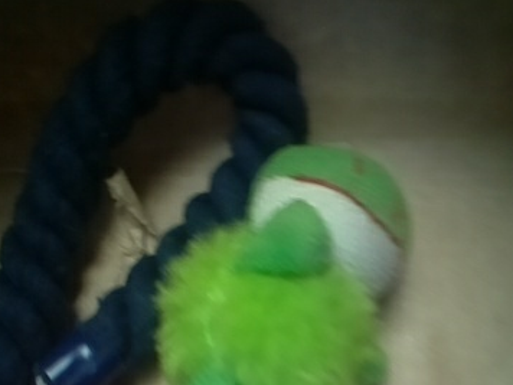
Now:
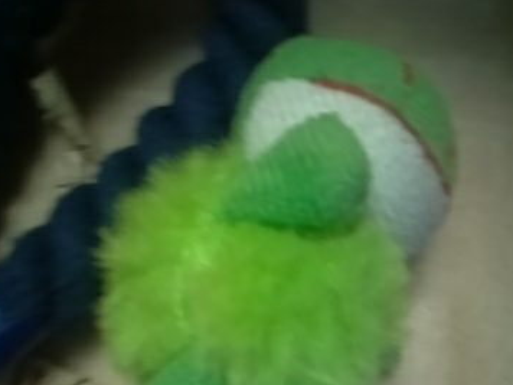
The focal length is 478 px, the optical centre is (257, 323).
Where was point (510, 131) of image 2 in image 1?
[472, 195]
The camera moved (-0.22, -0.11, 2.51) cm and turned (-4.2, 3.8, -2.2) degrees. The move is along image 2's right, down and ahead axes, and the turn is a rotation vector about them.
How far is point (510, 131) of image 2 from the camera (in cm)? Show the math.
Same point in image 1: (472, 195)
Lens distortion: too large to triangulate
Depth ~ 8.3 cm
